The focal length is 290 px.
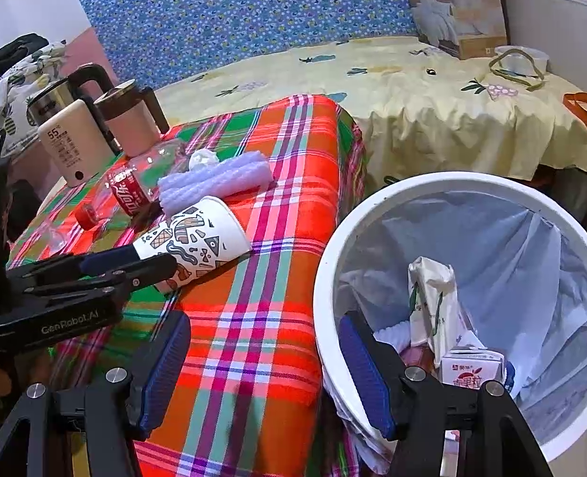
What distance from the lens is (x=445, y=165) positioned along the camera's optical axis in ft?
1.847

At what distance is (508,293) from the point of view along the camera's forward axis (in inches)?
9.15

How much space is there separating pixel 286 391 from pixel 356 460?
130 mm

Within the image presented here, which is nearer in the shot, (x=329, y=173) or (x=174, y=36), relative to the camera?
(x=329, y=173)

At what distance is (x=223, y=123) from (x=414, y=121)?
374mm

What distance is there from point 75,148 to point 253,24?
1145mm

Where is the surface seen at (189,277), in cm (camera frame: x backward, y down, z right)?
(-20.8, 2.9, -7.8)

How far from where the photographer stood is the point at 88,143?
45.0 cm

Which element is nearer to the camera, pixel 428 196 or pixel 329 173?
pixel 428 196

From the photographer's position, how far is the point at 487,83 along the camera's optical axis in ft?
1.860

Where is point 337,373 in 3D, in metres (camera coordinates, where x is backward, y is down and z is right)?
(-0.139, 0.069, 0.024)

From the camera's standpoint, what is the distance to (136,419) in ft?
0.184

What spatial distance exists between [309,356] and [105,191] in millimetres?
406

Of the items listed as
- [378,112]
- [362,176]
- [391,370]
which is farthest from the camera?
[378,112]

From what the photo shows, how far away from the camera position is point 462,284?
26.4 cm

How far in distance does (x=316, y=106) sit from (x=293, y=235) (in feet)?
0.924

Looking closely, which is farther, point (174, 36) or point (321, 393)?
point (174, 36)

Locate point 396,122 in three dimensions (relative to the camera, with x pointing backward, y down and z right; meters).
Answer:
(-0.534, -0.232, 0.213)

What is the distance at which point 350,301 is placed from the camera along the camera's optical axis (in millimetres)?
209

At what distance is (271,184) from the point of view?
28.4 centimetres

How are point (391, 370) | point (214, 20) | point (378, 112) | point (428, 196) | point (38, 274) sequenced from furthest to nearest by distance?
1. point (214, 20)
2. point (378, 112)
3. point (428, 196)
4. point (38, 274)
5. point (391, 370)

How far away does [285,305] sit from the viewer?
0.596 feet

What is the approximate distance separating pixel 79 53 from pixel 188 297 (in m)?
1.673
